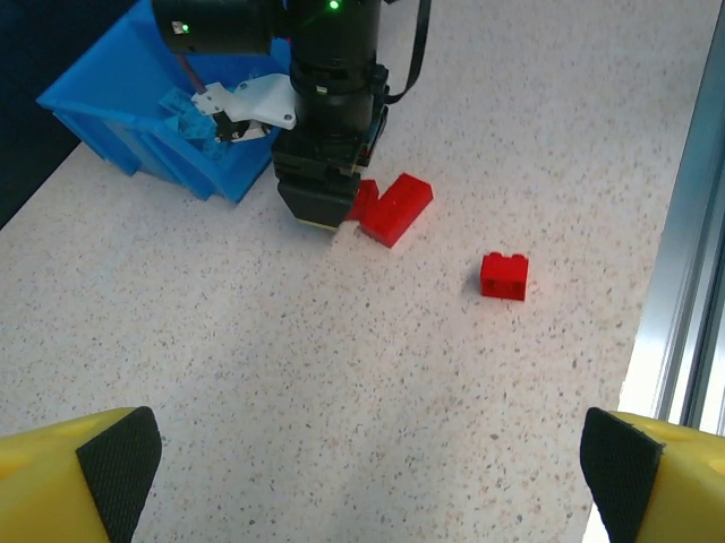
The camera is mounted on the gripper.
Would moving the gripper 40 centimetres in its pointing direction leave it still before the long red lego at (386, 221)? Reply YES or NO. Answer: NO
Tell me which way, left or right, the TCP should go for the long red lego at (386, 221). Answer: right
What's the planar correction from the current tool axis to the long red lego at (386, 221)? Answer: 1.4 centimetres right, 6.0 centimetres down
